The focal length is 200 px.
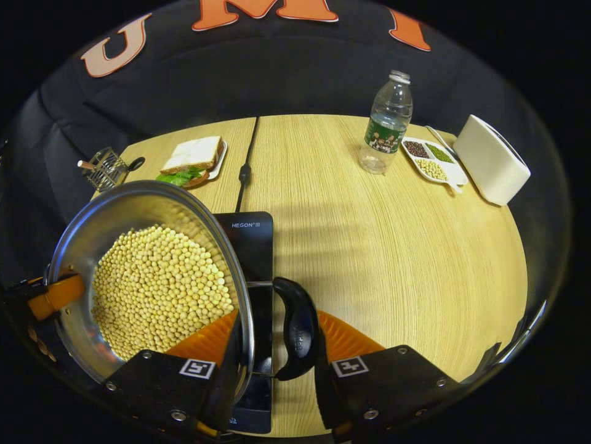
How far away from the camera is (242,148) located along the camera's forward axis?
0.390 m

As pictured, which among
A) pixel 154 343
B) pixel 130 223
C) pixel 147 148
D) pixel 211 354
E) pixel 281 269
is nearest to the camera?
pixel 211 354

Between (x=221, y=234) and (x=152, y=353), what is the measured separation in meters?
0.093

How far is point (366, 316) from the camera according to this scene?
0.711 feet

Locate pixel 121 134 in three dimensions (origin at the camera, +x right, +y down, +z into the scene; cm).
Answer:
(-59.4, -36.4, 41.7)

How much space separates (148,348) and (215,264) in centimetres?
13.3

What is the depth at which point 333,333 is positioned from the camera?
9.8 centimetres

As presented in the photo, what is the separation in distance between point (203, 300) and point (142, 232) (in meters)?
0.119

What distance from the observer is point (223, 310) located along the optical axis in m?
0.144

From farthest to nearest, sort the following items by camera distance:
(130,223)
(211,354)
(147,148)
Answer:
(147,148) > (130,223) > (211,354)

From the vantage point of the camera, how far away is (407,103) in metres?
0.203

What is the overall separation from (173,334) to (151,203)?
0.485ft

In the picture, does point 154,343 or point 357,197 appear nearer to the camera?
point 154,343

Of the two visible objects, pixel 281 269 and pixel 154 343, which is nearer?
pixel 154 343

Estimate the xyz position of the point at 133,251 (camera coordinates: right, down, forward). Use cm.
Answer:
(-18.3, 3.8, 16.6)

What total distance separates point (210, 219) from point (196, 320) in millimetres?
109

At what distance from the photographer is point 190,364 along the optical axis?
55mm

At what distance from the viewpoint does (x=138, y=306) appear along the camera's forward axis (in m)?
0.139

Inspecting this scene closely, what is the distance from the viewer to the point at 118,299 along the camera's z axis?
0.452 feet

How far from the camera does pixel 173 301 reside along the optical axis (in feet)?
0.479

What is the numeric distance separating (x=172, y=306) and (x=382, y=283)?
25.6cm

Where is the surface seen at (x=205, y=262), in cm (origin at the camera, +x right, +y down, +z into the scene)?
(-8.2, 4.2, 16.4)
